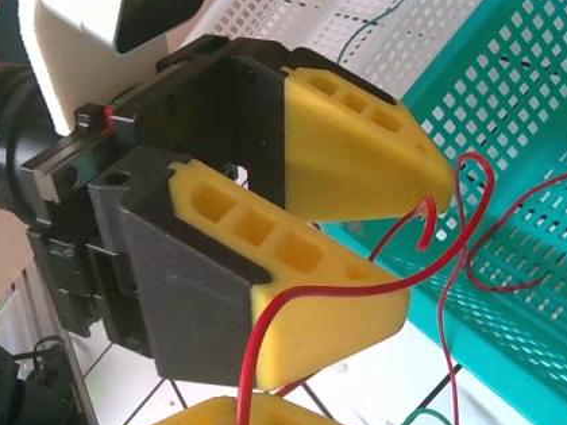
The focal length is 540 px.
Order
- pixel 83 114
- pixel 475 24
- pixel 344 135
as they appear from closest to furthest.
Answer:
1. pixel 83 114
2. pixel 344 135
3. pixel 475 24

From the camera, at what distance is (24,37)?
5.04 inches

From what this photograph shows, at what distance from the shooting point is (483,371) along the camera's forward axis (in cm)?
23.9

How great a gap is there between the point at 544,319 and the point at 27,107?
30.8 centimetres

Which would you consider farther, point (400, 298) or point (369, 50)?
point (369, 50)

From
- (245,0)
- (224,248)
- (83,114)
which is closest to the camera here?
(224,248)

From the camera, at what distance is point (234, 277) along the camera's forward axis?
10.9cm

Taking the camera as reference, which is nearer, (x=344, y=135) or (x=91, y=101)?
(x=91, y=101)

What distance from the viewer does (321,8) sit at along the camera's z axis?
2.058 feet

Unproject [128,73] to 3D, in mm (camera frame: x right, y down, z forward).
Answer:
(-46, -41, 155)

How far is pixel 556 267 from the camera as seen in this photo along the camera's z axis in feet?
1.127

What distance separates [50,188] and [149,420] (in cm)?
41.5

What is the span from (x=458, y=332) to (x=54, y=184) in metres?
0.196

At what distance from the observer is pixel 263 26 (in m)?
0.622

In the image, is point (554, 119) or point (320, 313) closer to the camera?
point (320, 313)

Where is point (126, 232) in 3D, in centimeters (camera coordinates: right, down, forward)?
(-3.5, 0.4, 11.6)

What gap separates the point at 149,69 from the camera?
16.2cm

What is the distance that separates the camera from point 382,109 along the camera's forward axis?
0.176 meters

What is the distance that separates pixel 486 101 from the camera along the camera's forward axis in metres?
0.358

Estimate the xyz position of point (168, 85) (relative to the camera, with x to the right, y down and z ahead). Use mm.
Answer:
(-34, -37, 153)

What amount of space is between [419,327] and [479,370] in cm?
3.6

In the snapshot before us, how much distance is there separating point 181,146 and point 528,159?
0.298 metres

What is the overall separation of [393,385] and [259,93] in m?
0.261
